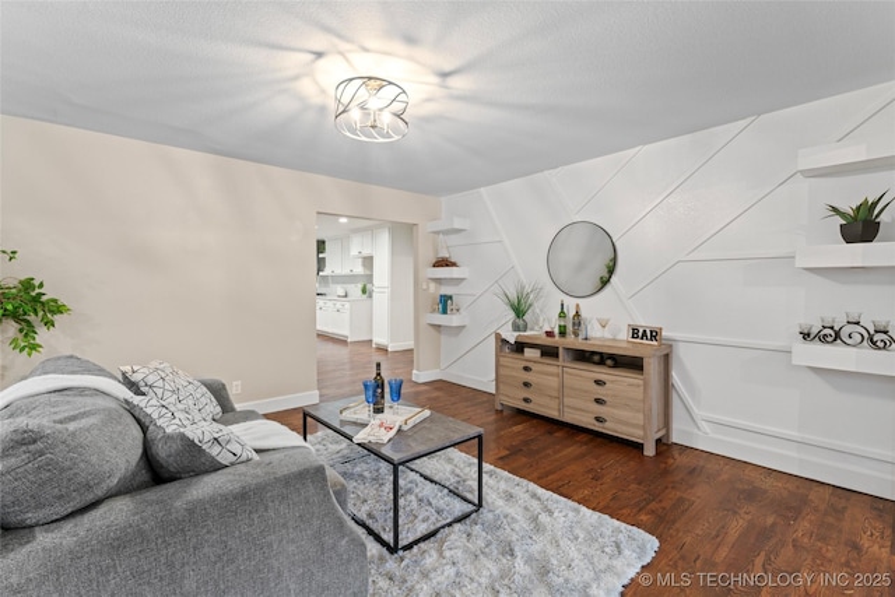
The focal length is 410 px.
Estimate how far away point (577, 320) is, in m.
3.803
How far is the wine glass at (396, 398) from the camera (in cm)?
245.1
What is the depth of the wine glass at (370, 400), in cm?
242.2
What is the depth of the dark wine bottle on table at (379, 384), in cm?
244.0
